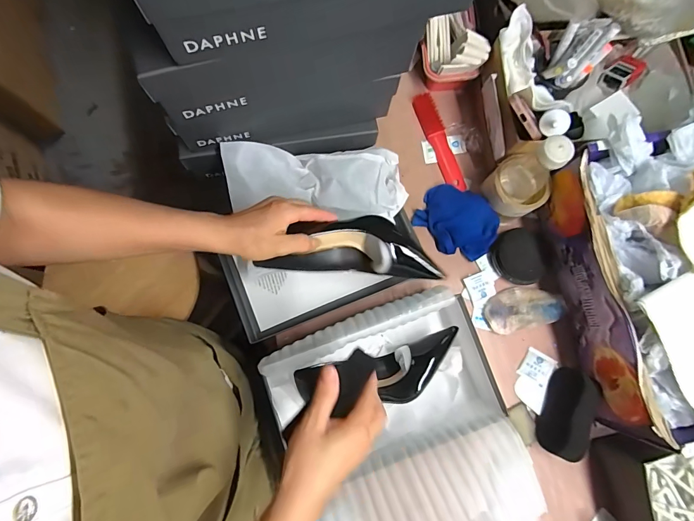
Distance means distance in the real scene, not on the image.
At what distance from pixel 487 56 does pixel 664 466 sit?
27.07 inches

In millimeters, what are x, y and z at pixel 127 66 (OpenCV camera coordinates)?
(-784, -693, 1320)

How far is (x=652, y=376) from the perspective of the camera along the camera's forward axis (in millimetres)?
472

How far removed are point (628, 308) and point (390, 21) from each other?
1.466 feet

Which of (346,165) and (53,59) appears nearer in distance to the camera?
(346,165)

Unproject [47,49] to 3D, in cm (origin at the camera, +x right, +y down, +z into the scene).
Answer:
(-104.1, -73.5, 128.6)

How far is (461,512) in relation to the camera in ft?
1.387

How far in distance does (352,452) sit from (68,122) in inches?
62.22

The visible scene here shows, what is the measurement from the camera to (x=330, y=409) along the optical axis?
1.153ft

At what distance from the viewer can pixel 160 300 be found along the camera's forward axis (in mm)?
691

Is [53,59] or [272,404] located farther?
[53,59]

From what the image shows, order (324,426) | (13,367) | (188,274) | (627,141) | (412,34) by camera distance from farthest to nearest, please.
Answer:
(188,274) > (627,141) > (412,34) > (324,426) > (13,367)

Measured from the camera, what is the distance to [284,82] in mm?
420

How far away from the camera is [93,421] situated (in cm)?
22.3

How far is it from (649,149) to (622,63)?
245 mm

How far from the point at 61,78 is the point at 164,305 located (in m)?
1.182

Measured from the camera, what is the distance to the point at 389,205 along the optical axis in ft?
1.721

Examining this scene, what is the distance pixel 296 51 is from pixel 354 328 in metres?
0.337

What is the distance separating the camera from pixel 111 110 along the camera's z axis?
53.57 inches

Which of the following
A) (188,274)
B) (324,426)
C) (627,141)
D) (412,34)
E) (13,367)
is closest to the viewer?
(13,367)

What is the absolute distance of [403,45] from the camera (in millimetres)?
412

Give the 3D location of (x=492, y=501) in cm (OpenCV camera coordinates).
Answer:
(17.1, 28.3, 43.4)

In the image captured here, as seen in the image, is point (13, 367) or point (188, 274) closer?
point (13, 367)
